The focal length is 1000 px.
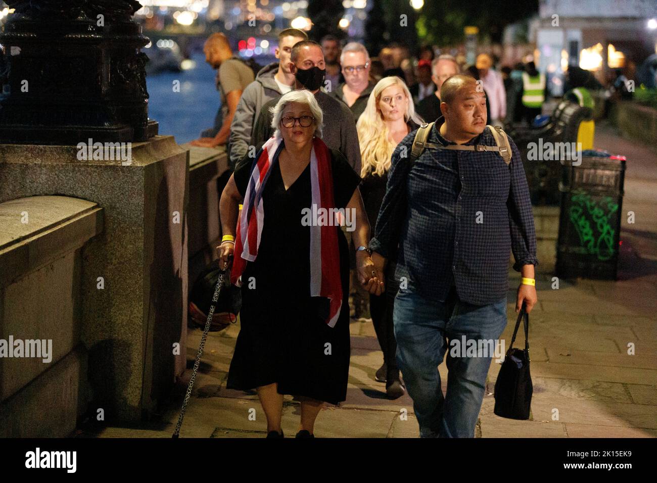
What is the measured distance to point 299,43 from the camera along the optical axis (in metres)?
6.46

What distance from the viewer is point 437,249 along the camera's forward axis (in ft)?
14.7

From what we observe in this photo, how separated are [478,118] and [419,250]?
0.65m

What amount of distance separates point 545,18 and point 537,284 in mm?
43746

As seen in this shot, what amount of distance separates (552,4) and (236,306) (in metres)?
49.0

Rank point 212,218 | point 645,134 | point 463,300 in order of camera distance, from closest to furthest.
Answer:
point 463,300 → point 212,218 → point 645,134

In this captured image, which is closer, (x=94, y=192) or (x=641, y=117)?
(x=94, y=192)

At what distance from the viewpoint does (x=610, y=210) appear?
373 inches

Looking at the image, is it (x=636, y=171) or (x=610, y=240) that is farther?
(x=636, y=171)

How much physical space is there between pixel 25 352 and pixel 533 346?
4.08 meters

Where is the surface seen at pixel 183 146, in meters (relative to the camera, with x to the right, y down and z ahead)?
(-1.14, -0.74, 7.80)

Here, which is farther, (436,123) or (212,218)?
(212,218)

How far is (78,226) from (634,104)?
80.6 feet

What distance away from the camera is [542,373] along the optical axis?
6723mm

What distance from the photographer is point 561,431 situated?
18.3ft

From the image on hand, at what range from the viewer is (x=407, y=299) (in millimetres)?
4598

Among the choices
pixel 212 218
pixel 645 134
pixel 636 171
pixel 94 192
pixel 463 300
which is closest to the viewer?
pixel 463 300

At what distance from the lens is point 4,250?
4.02 meters

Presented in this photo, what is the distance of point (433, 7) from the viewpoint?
196 ft

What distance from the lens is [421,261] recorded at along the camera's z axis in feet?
14.8

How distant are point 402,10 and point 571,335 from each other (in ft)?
109

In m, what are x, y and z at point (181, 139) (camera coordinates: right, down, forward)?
(-4.50, -3.12, 30.59)
